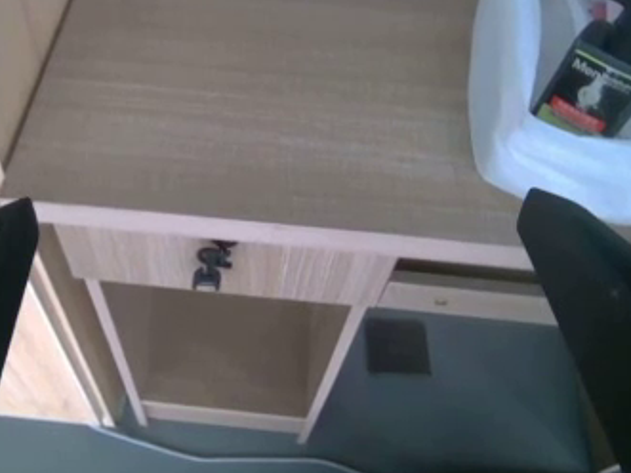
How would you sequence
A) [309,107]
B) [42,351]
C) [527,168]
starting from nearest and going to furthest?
1. [527,168]
2. [309,107]
3. [42,351]

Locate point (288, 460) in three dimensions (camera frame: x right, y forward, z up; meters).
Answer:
(-0.048, 1.041, -0.367)

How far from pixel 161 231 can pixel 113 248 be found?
0.228 ft

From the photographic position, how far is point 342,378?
113.6 centimetres

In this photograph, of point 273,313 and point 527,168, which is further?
point 273,313

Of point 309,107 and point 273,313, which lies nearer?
point 309,107

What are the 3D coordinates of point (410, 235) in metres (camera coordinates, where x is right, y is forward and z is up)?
(0.064, 0.469, 0.000)

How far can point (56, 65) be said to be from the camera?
514mm

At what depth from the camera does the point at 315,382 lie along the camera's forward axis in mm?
869

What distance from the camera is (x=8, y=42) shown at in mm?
441

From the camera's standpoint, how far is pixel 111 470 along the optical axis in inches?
38.74

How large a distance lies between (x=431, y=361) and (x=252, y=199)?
2.611 ft

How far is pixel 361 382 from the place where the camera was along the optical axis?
113.7 cm

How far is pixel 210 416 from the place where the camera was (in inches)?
39.20

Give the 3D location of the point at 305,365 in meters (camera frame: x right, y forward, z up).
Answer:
(-0.020, 1.008, -0.203)

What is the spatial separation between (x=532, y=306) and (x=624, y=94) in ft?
0.65

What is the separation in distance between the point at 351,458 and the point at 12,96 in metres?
0.82

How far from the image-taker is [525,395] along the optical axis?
1172 millimetres

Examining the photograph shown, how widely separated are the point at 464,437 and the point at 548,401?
6.77 inches

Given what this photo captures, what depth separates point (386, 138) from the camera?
20.46 inches

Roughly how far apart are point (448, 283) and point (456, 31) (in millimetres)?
231

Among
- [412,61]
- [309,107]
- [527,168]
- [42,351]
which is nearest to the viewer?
[527,168]
